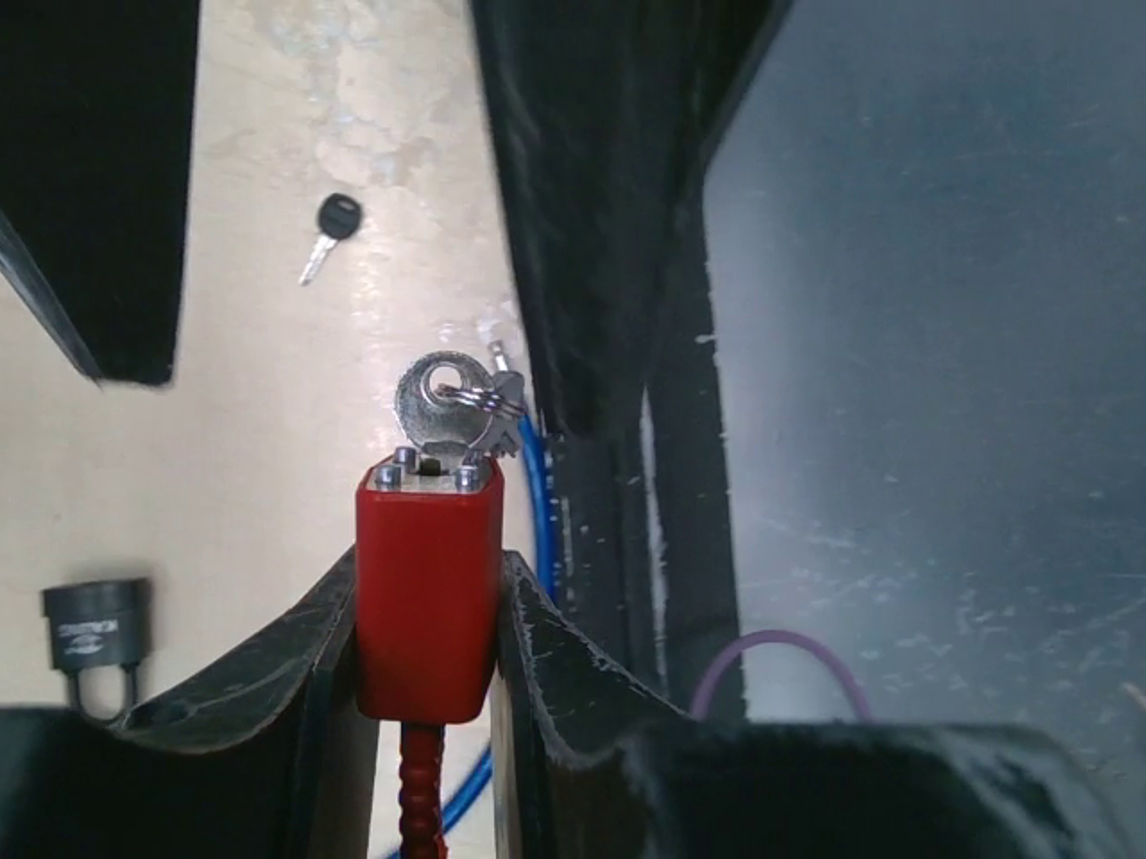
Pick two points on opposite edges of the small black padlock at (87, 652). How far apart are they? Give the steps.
True span ≈ 5.4 cm
Edge pixels: (51, 652), (147, 652)
Span in the image = 147 - 51 = 96 px
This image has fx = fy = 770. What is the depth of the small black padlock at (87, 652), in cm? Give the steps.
Distance = focal length · true span / span in the image = 770 · 5.4 / 96 = 43.3 cm
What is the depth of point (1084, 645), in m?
0.454
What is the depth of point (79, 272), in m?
0.089
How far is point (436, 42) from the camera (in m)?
0.515
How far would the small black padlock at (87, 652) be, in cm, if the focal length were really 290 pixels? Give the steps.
Distance = focal length · true span / span in the image = 290 · 5.4 / 96 = 16.3 cm
